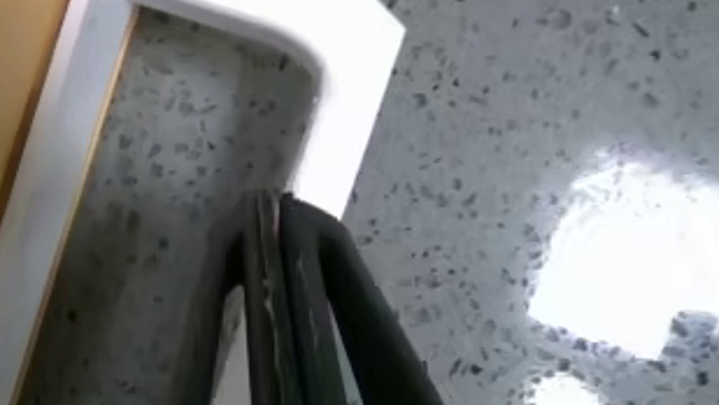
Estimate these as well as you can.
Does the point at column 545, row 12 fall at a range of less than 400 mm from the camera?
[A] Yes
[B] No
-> A
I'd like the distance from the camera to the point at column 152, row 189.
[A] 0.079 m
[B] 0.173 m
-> B
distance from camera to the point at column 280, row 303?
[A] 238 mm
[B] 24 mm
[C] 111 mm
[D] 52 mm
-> C
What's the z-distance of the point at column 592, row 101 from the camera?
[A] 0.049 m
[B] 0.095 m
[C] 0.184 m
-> C
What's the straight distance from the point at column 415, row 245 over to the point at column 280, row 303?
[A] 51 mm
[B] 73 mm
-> B
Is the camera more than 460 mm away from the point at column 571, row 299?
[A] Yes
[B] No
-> B
